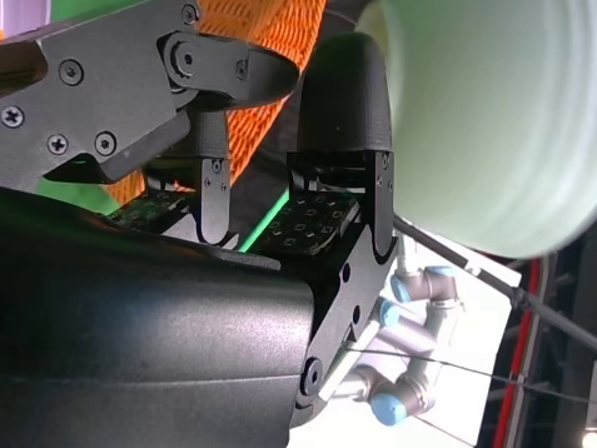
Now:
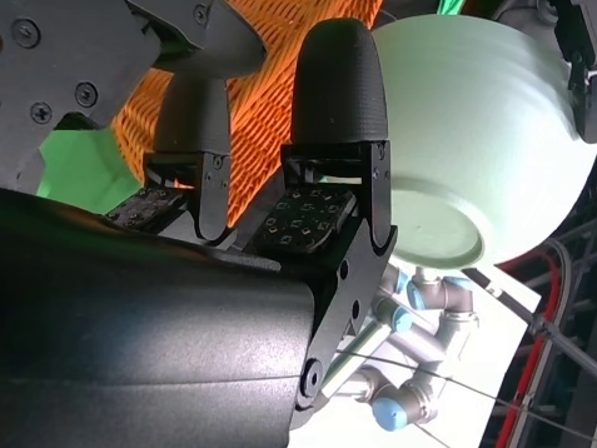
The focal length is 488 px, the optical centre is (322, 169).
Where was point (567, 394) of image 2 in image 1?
[558, 369]
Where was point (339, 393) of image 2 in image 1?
[336, 395]
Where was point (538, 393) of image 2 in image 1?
[531, 372]
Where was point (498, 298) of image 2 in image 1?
[478, 276]
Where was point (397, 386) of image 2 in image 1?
[393, 380]
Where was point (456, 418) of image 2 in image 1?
[454, 407]
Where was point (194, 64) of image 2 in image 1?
moved
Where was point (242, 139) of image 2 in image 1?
hidden
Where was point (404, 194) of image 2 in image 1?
hidden
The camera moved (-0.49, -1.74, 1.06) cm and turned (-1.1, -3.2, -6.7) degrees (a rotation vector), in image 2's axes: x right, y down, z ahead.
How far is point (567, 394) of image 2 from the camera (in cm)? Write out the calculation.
Same point in image 1: (558, 369)
Lens distortion: small
With the camera's turn undone = (558, 369) rotated by (1.1, 3.2, 6.7) degrees = (565, 392)
Parallax in x = 565 − 567 = -2 px, too small to triangulate
Depth ≈ 329.9 cm
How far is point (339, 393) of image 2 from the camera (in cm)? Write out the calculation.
Same point in image 1: (336, 395)
Lens distortion: small
With the camera's turn undone = (336, 395) rotated by (1.1, 3.2, 6.7) degrees = (337, 386)
Parallax in y = 386 − 393 = -7 px, too small to triangulate
Depth ≈ 164.9 cm
